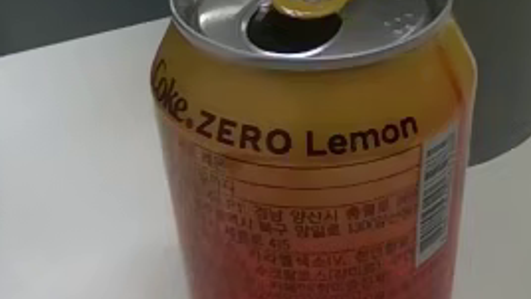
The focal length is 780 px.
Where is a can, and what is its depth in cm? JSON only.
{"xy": [314, 137], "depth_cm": 13.6}
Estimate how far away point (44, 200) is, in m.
0.288
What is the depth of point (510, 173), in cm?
30.0
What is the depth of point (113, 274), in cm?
25.8
